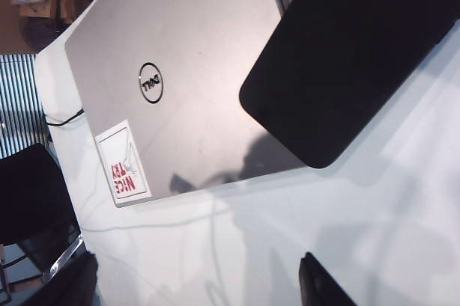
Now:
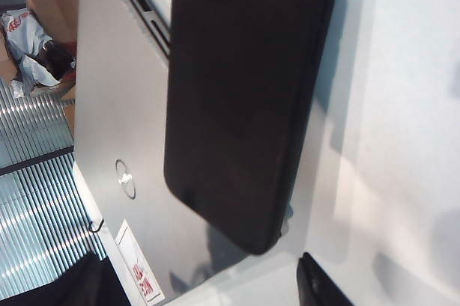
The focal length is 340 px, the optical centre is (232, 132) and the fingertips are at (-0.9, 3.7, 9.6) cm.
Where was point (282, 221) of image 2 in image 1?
[346, 147]
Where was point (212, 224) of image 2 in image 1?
[279, 139]
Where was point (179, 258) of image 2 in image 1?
[196, 164]
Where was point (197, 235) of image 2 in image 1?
[235, 147]
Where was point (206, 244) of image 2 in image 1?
[243, 155]
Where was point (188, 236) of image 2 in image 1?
[221, 146]
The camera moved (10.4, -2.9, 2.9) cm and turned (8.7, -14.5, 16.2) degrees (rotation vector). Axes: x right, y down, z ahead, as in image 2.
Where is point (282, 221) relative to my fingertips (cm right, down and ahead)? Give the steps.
Match in image 1: (346, 147)
Lens distortion: small
Corrected for the turn = (346, 147) rotated by (-8.7, 14.5, -16.2) degrees = (462, 154)
Disparity in x = 462 − 282 = 180 px
Pixels from centre = 462 − 232 = 230 px
Depth = (focal length × move right − pixels from centre × move ahead) ÷ disparity = (340 × 10.4 − 230 × 2.9) ÷ 180 = (3536 − 667) ÷ 180 = 2869 ÷ 180 = 15.9 cm
Right of the camera = (x − centre x) × depth ÷ focal length = (282 − 232) × 15.9 ÷ 340 = 2.3 cm
Down from the camera = (y − centre y) × depth ÷ focal length = (221 − 132) × 15.9 ÷ 340 = 4.2 cm
Offset = (right, down, depth) − fingertips = (2.3, 4.2, 15.9) − (-0.9, 3.7, 9.6) = (3.2, 0.5, 6.3) cm
Between the fingers? no
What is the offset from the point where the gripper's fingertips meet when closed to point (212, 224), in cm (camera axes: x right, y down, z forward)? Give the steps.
Match in image 1: (279, 139)
Lens distortion: small
Corrected for the turn = (279, 139) rotated by (-8.7, 14.5, -16.2) degrees = (380, 166)
Disparity in x = 380 − 212 = 168 px
Pixels from centre = 380 − 232 = 148 px
Depth = (focal length × move right − pixels from centre × move ahead) ÷ disparity = (340 × 10.4 − 148 × 2.9) ÷ 168 = (3536 − 429.2) ÷ 168 = 3106.8 ÷ 168 = 18.5 cm
Right of the camera = (x − centre x) × depth ÷ focal length = (212 − 232) × 18.5 ÷ 340 = -1.1 cm
Down from the camera = (y − centre y) × depth ÷ focal length = (224 − 132) × 18.5 ÷ 340 = 5.0 cm
Offset = (right, down, depth) − fingertips = (-1.1, 5.0, 18.5) − (-0.9, 3.7, 9.6) = (-0.2, 1.3, 8.9) cm
Between the fingers? no
